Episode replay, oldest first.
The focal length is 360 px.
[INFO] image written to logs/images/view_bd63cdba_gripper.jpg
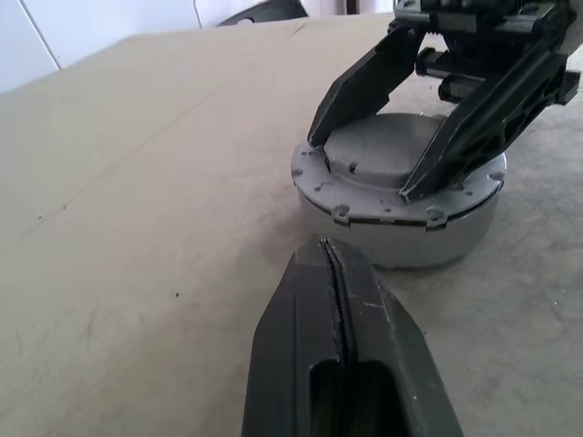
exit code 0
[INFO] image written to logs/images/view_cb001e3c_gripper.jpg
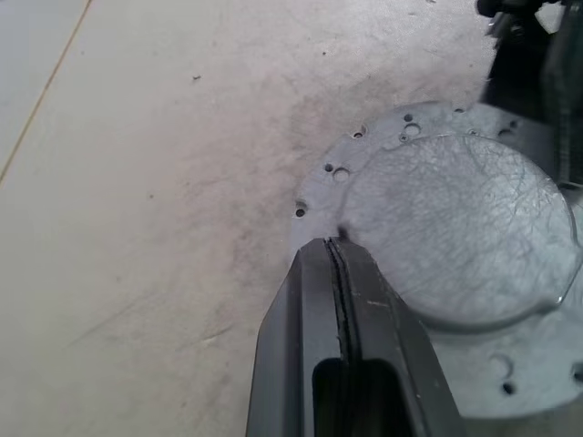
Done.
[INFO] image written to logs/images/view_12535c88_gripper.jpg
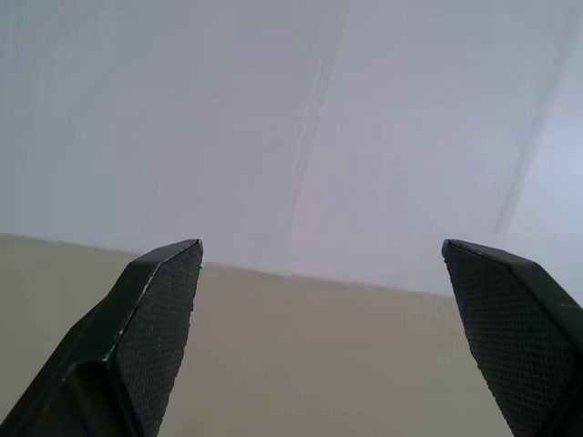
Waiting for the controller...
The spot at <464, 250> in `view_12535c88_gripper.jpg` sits 9 centimeters from the camera.
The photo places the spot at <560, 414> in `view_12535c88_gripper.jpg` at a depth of 6 centimeters.
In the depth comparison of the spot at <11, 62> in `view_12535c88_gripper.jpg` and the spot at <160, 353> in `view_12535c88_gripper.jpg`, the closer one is the spot at <160, 353> in `view_12535c88_gripper.jpg`.
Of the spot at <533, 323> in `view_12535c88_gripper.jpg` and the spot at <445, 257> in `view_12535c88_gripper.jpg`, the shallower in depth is the spot at <533, 323> in `view_12535c88_gripper.jpg`.
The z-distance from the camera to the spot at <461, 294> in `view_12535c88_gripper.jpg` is 10 centimeters.
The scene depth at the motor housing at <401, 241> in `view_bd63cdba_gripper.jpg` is 13 centimeters.
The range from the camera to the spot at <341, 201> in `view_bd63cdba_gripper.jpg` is 14 centimeters.
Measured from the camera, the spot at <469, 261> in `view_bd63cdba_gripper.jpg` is 15 centimeters away.
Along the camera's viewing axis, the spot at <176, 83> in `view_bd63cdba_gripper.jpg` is 42 centimeters out.
